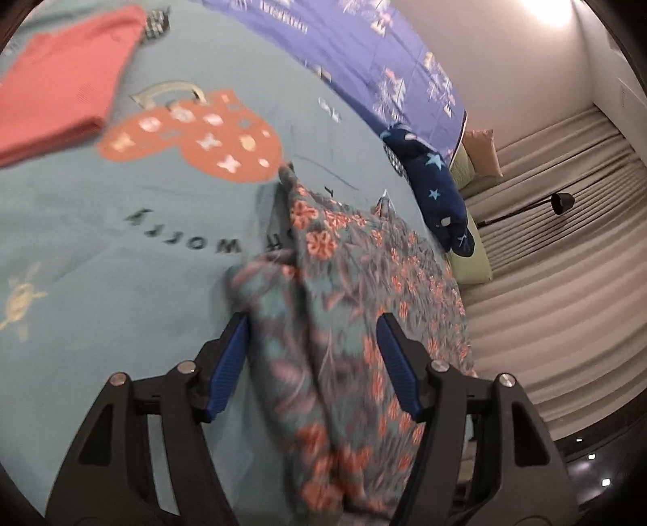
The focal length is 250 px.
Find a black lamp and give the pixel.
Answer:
(562, 202)

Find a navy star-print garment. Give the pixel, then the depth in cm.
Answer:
[433,186], 47.4 cm

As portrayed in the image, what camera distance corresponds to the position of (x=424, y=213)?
1.565 ft

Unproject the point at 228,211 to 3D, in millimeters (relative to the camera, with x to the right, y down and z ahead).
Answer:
(-52, -27, 146)

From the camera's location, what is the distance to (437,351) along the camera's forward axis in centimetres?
24.1

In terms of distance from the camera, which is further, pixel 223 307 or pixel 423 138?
pixel 423 138

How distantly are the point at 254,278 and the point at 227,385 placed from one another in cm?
5.4

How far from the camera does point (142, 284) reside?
0.342 feet

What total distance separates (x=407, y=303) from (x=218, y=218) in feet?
0.56

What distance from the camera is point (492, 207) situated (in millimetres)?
1330

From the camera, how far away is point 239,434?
0.309 feet

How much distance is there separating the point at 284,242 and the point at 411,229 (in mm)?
241

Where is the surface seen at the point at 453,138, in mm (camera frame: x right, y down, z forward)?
(778, -650, 1102)

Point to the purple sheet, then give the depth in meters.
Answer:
(364, 49), 0.655 meters

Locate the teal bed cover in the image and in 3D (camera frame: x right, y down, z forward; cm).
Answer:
[101, 243], at (-11.8, -0.7, 10.1)

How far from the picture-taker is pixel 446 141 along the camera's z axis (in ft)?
3.54

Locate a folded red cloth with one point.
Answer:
(61, 89)

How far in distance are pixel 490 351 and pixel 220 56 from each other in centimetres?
164.8

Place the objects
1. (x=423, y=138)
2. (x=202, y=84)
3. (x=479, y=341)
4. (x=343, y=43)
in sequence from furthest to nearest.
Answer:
(x=479, y=341) → (x=423, y=138) → (x=343, y=43) → (x=202, y=84)

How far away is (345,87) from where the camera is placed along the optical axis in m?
0.57

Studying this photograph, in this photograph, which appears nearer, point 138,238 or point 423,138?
point 138,238

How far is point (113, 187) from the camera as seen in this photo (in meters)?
0.12

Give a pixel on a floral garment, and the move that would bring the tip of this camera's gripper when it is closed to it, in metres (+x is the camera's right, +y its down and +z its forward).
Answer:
(344,283), offset (0.019, -0.018, 0.014)
